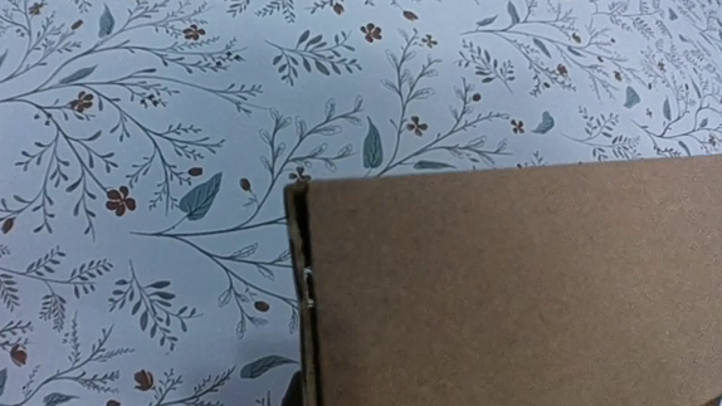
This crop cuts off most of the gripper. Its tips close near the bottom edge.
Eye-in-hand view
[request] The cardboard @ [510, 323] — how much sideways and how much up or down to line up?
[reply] Right 3.0 centimeters, up 3.8 centimeters.
